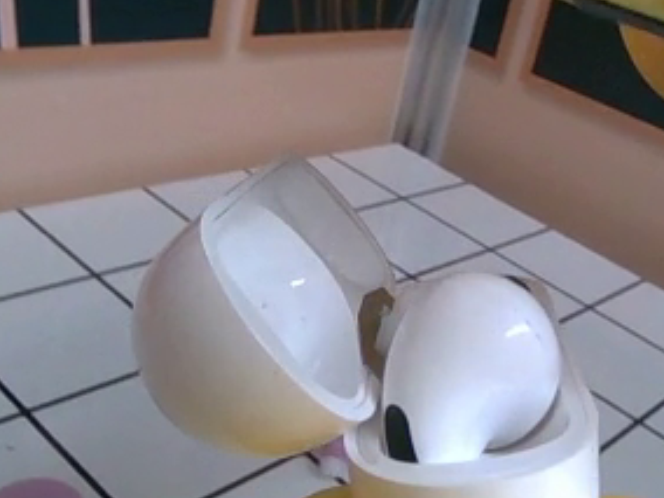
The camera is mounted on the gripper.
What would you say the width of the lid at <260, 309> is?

2.0 centimetres

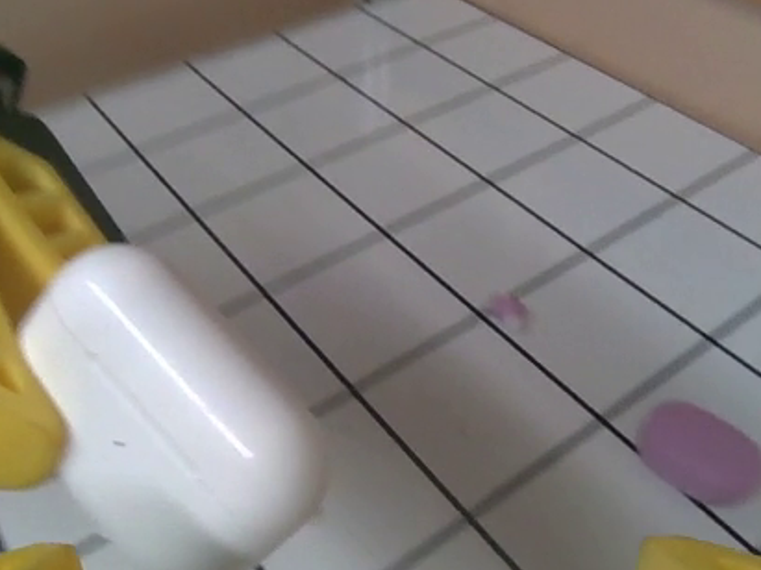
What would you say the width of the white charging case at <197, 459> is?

3.8 centimetres

